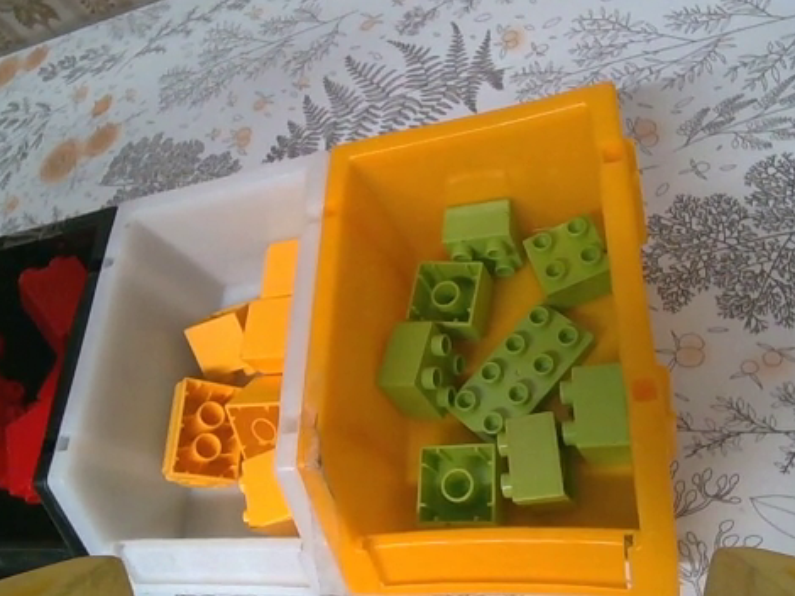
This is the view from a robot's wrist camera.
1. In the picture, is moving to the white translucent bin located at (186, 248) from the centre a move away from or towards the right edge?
away from
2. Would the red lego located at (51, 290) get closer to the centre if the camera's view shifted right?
no
